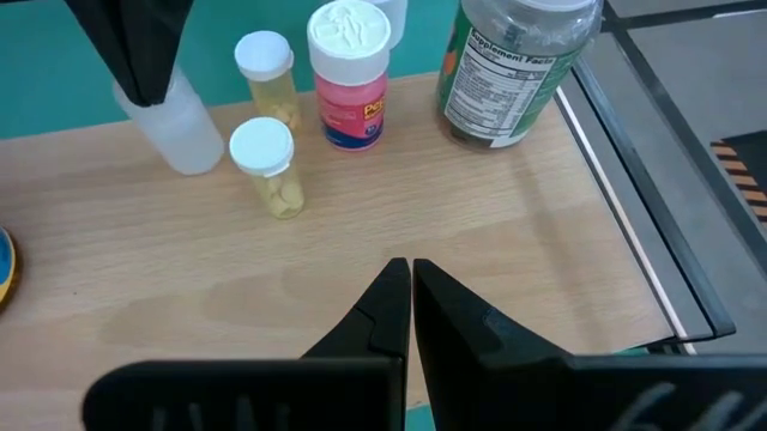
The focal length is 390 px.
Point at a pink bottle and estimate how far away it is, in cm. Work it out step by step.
Pixel: (348, 29)
Edges: (315, 75), (386, 75)
Size in the image = 386 - 315 = 71 px
True size ≈ 3.4 cm
Depth = focal length · true size / size in the image = 390 · 3.4 / 71 = 18.7 cm
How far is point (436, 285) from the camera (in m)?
0.087
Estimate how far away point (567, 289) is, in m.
0.209
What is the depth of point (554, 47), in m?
0.166
